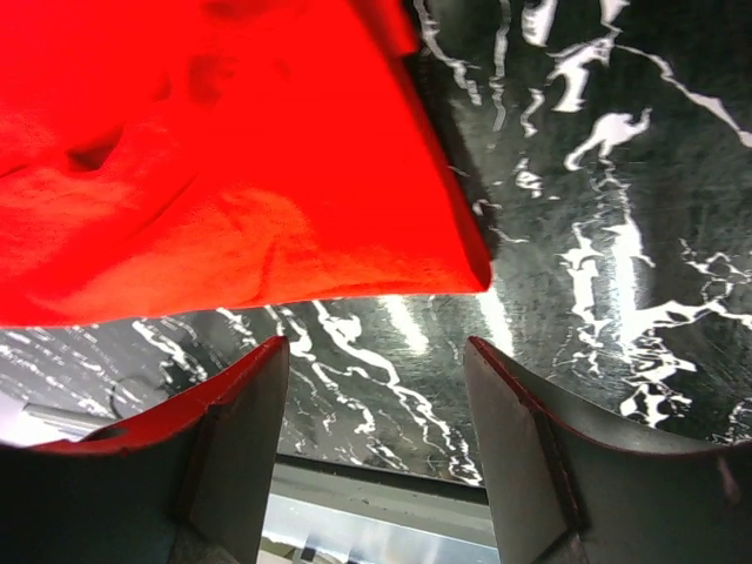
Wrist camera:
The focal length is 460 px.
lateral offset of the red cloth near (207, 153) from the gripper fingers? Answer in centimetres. Left: 5.6 centimetres
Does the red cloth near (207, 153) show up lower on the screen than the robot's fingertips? No
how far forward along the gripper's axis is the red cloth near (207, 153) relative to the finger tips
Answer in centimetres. 5.1 centimetres
